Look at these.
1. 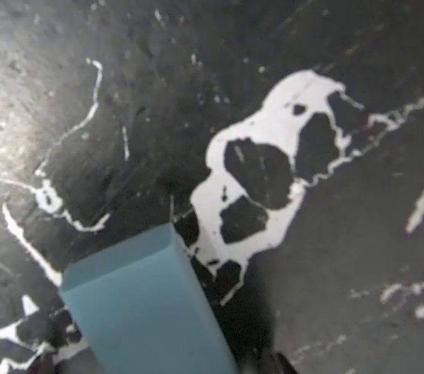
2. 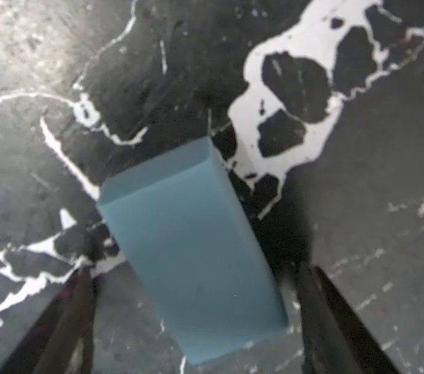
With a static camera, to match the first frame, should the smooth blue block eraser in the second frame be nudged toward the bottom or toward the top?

Toward the bottom

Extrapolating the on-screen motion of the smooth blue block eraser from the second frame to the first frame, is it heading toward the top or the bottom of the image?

The bottom

